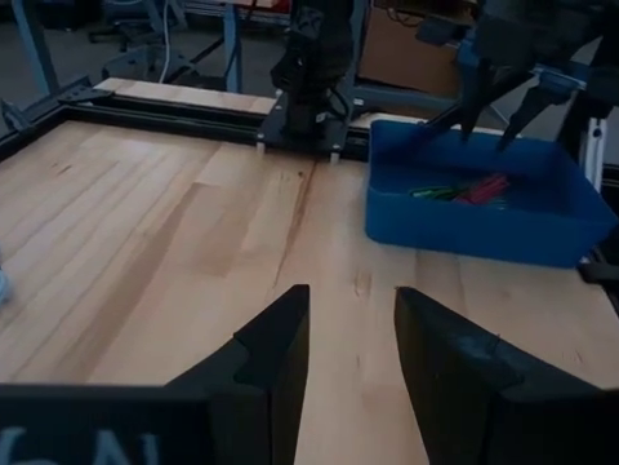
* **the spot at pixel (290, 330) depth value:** 0.078 meters
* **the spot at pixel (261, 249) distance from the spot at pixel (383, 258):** 0.129 meters
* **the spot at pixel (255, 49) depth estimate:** 3.387 meters
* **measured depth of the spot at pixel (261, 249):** 0.438 meters
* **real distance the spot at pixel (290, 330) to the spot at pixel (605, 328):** 0.423 meters
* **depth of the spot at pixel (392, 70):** 2.013 meters
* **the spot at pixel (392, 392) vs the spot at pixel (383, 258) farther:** The spot at pixel (383, 258)
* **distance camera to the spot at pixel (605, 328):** 0.384 meters
